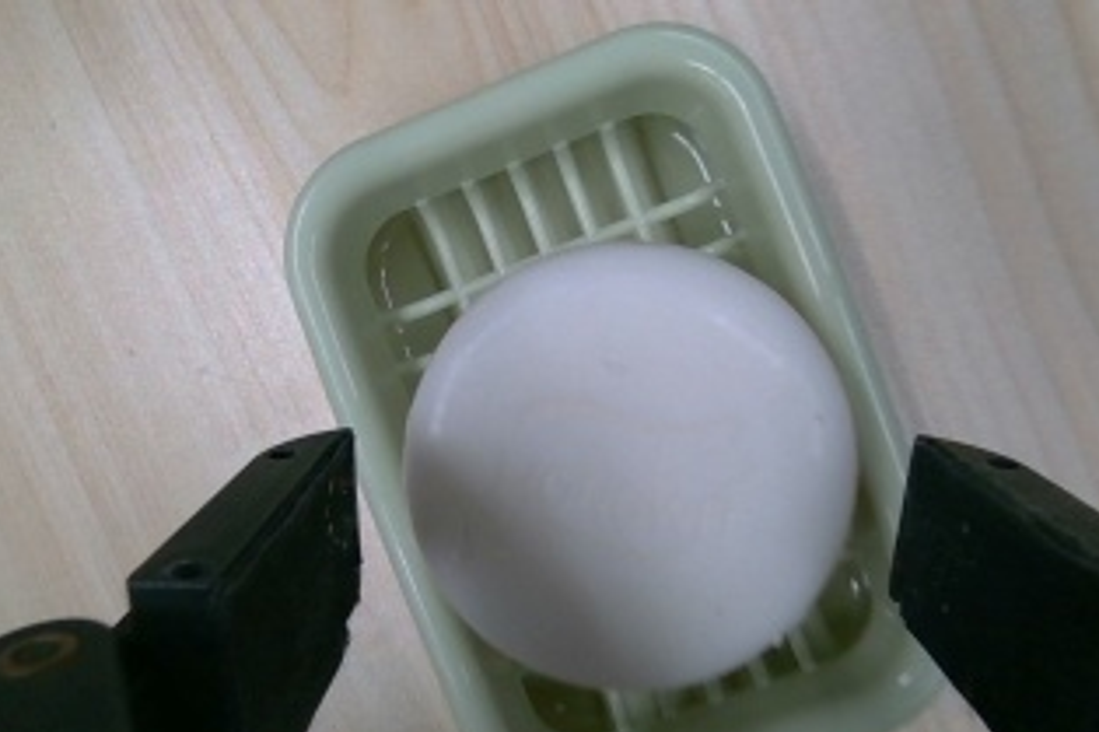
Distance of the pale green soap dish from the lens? 12.6 cm
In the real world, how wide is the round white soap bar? 6.2 cm
